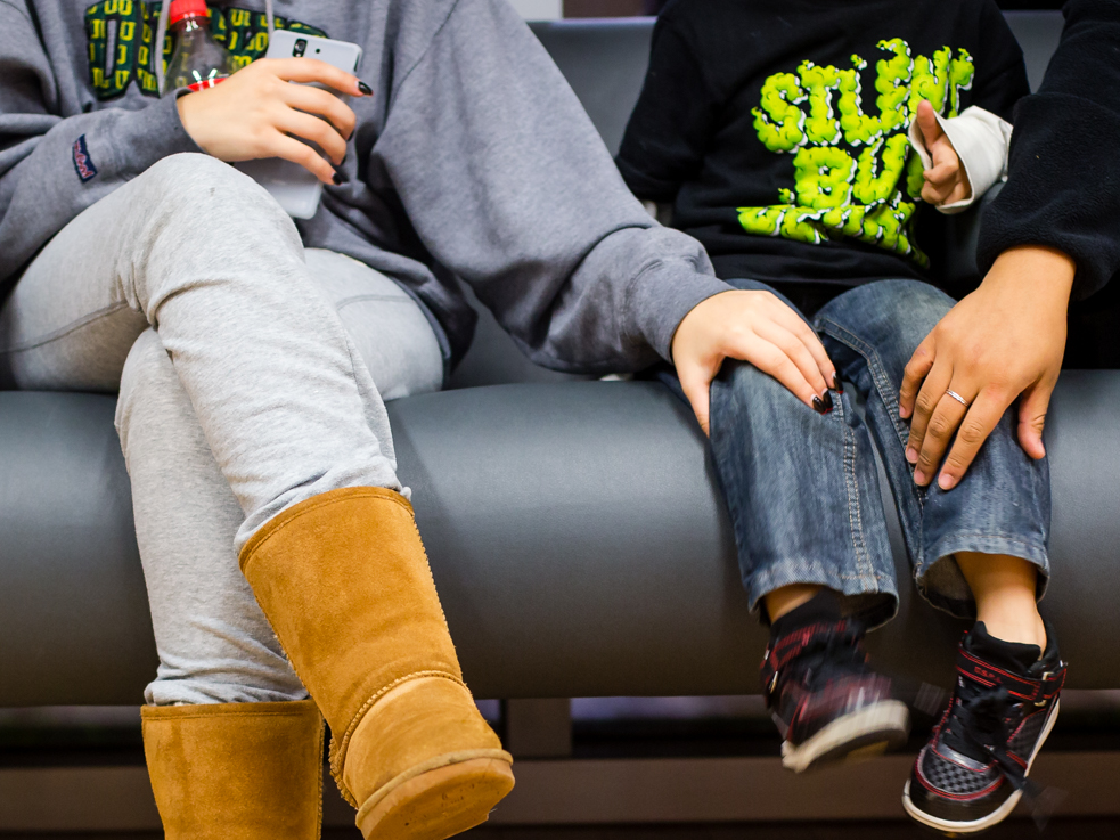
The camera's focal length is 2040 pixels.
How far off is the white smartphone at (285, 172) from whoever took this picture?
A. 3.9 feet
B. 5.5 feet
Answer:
B. 5.5 feet
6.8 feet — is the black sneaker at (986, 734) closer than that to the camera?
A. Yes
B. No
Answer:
A. Yes
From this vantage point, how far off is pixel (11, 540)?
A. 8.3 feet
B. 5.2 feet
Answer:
B. 5.2 feet
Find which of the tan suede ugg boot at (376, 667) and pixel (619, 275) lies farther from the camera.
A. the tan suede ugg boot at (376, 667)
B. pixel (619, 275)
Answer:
B. pixel (619, 275)
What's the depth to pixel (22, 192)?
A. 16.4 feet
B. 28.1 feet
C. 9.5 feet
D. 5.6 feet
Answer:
D. 5.6 feet
